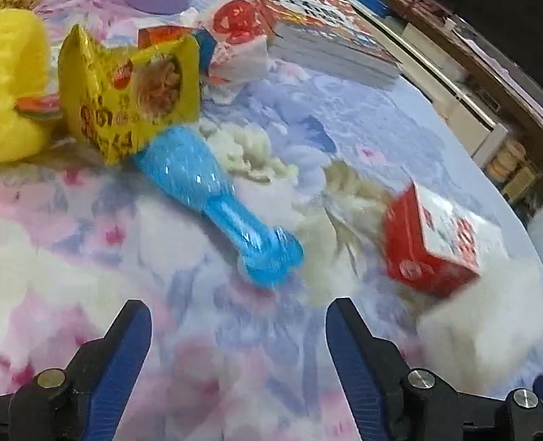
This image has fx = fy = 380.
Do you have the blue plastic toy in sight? Yes.
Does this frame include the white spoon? No.
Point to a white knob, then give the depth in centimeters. Not in view.
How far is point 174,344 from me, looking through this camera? 13.1 centimeters.
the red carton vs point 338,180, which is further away Point 338,180.
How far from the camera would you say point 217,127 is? 21.7 centimeters.
